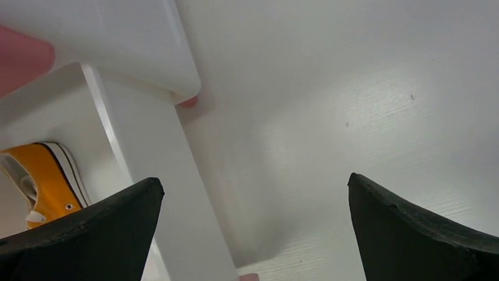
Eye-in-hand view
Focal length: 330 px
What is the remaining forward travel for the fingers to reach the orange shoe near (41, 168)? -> 15.6 cm.
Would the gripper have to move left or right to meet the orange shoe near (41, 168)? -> Left.
